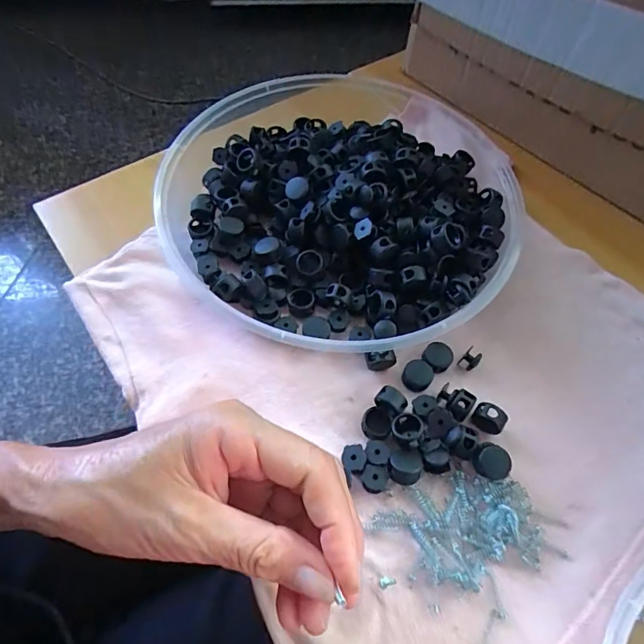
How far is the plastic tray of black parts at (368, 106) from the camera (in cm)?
31.3
